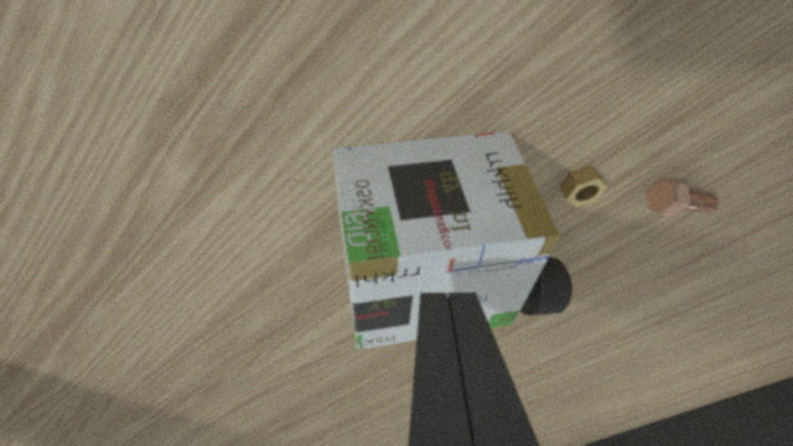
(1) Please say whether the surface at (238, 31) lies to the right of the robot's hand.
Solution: nope
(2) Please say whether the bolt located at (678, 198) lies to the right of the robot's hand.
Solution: yep
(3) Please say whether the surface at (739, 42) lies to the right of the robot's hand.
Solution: yep
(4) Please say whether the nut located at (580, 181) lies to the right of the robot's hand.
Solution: yep
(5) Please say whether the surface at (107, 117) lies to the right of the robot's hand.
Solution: nope
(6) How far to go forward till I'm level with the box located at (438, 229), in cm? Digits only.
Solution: 2.4
